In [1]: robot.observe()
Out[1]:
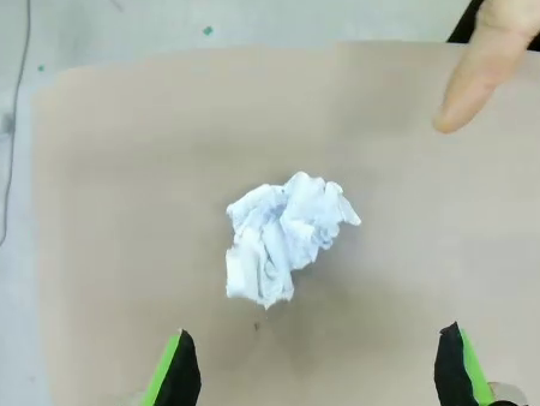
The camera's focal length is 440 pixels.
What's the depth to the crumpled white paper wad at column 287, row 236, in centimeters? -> 19.0
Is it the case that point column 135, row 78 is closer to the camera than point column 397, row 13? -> Yes.
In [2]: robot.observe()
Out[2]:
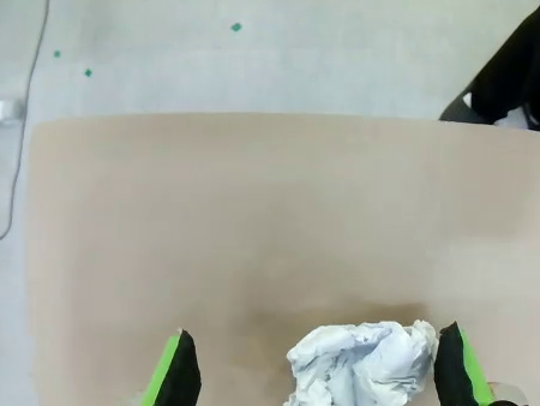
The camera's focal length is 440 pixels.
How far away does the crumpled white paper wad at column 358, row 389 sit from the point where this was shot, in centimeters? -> 14.3
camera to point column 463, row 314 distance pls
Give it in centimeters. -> 15.4
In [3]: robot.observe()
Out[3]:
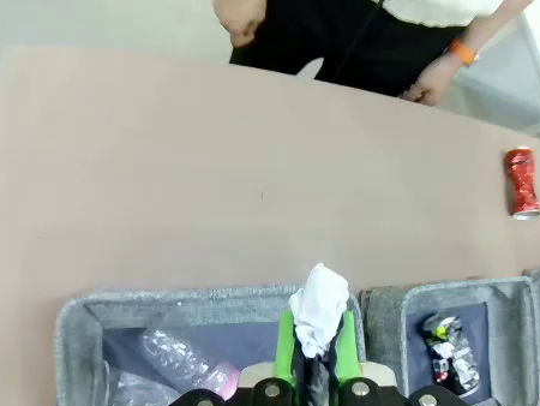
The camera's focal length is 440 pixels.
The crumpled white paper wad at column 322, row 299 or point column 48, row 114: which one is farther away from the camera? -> point column 48, row 114
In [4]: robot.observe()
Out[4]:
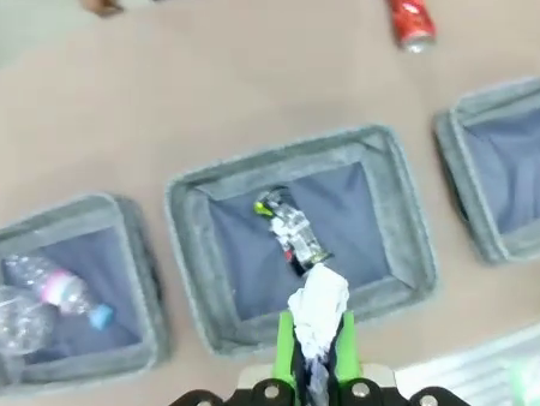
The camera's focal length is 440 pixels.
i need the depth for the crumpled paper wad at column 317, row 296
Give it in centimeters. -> 13.0
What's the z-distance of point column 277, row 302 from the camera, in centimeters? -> 54.5
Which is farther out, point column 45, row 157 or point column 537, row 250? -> point column 45, row 157
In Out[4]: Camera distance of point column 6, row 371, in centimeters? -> 52.8
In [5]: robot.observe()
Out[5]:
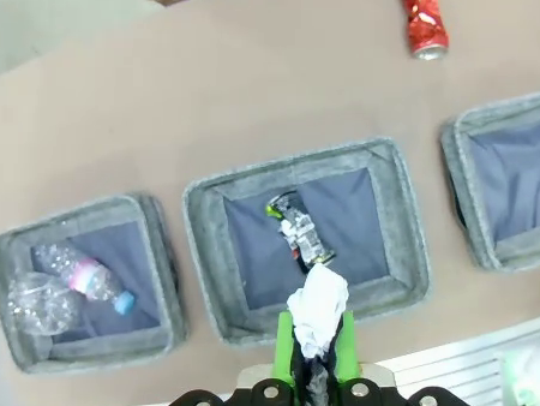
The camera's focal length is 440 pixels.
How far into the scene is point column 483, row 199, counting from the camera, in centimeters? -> 57.1
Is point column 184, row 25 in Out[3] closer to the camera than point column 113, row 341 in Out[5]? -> No.
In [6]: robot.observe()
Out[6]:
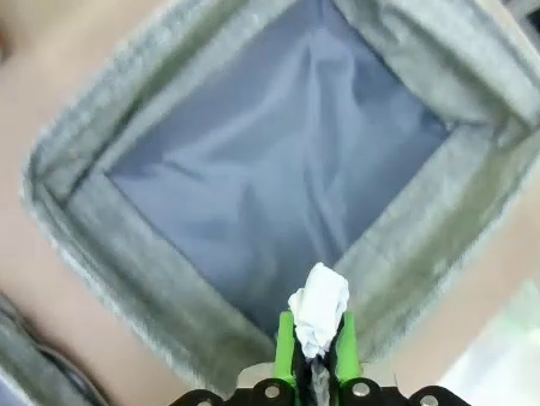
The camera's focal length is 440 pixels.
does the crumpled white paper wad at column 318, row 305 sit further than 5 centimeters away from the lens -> Yes.
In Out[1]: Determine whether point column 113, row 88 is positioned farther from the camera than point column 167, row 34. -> No.
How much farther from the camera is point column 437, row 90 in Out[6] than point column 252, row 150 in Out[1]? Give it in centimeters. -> 9.1
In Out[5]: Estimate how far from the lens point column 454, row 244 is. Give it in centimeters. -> 58.3
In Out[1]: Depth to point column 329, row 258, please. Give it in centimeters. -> 21.1
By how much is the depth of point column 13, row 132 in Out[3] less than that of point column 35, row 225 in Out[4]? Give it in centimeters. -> 12.0
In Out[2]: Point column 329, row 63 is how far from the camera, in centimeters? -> 103.5
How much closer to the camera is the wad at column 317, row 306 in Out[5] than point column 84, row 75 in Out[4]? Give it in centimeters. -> 46.5
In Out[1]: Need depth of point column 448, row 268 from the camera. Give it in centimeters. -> 20.6
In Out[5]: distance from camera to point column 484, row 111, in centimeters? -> 51.6
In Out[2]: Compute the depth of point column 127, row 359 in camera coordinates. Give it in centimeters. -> 16.8
